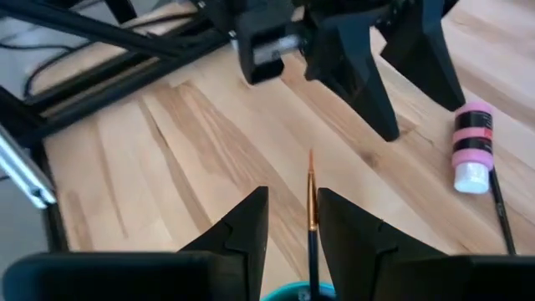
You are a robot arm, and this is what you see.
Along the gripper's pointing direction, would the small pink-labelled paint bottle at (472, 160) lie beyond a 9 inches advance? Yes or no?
no
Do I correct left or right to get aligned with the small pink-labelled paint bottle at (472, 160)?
Right for the small pink-labelled paint bottle at (472, 160).
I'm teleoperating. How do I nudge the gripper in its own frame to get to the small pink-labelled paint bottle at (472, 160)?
Go 7.4 inches right, 1.7 inches down and 5.8 inches forward.
